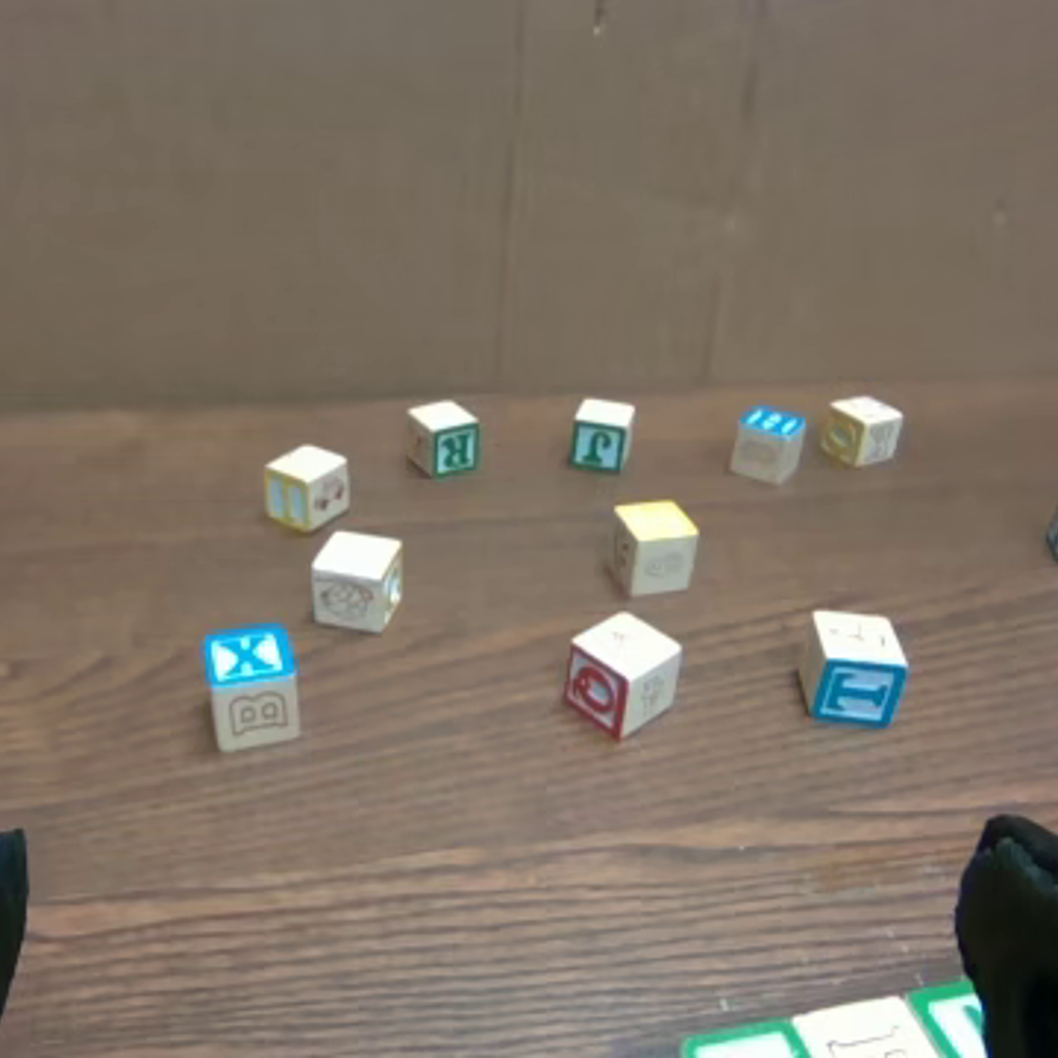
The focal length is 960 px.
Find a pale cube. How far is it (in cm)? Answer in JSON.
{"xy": [357, 562], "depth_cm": 39.4}
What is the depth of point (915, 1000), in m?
0.228
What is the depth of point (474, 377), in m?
0.635
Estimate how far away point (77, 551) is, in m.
0.458
